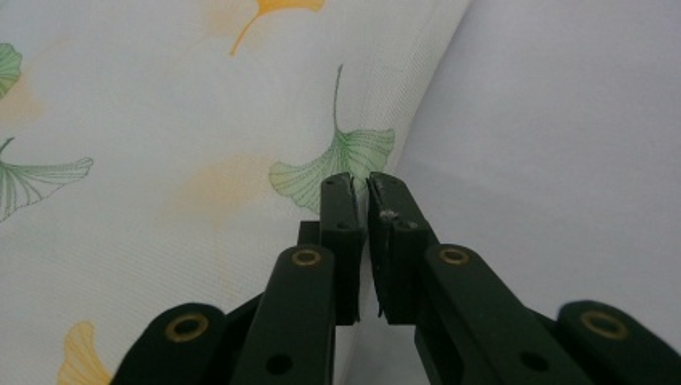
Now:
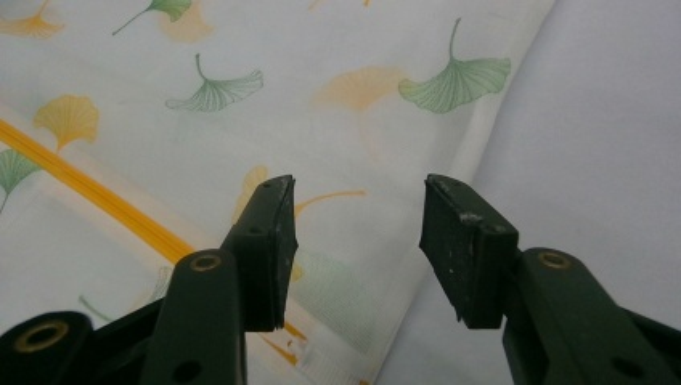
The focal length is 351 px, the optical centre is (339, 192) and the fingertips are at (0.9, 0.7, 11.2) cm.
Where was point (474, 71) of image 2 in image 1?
[359, 151]
